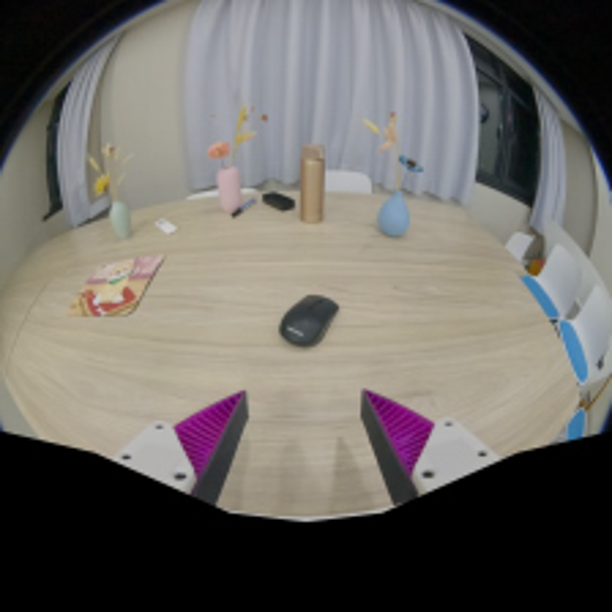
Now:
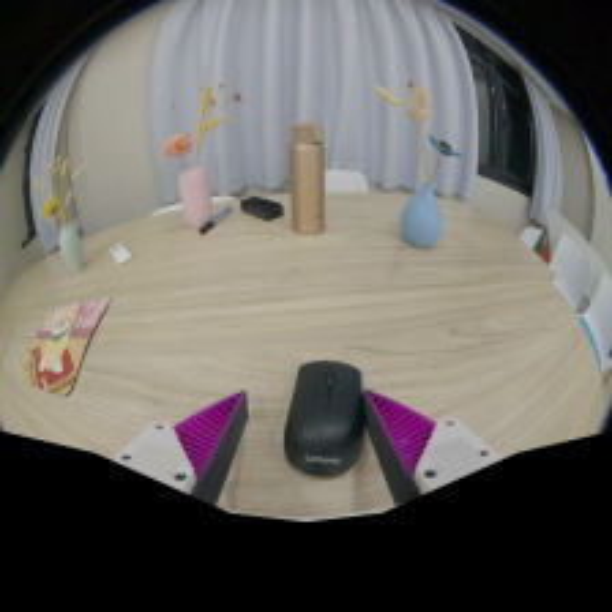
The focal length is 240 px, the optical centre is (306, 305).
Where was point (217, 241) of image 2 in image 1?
[244, 223]
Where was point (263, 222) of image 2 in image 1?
[279, 212]
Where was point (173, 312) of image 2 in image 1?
[217, 264]
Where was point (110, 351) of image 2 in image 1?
[169, 284]
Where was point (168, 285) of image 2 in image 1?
[211, 248]
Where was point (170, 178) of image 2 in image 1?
[200, 168]
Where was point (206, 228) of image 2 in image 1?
[236, 213]
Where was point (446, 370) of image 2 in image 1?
[383, 306]
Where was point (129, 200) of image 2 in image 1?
[160, 183]
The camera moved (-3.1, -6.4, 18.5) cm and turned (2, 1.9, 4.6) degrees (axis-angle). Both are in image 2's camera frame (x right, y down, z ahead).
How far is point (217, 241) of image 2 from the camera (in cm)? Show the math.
Match in image 1: (244, 223)
Lens distortion: too large to triangulate
Estimated depth ≈ 44.3 cm
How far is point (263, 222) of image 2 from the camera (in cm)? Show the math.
Match in image 1: (279, 212)
Lens distortion: small
Without the rotation = (279, 212) rotated by (-2, -1.9, -4.6) degrees = (264, 224)
Disparity in y = 224 - 222 = 2 px, too small to triangulate
Estimated depth ≈ 50.8 cm
